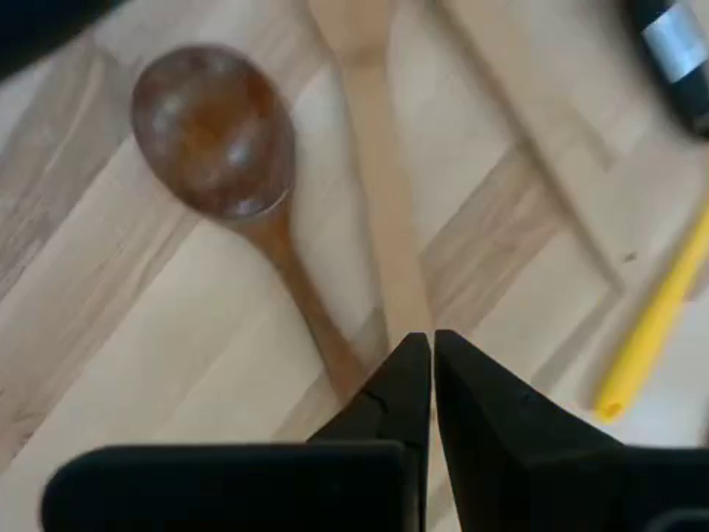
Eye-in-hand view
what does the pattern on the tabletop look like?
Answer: it's made of diagonal wood strips in lighter and darker tan shades with visible grain.
From this vantage point, how far off is the wooden spoon near (244,192)?
Answer: 0.200 meters
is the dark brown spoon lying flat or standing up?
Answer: it's lying flat on the wooden surface.
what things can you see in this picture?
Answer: there's a dark brown spoon, a couple of pale wooden pieces, something long and yellow, a black object with a silvery band, and the black gripper.
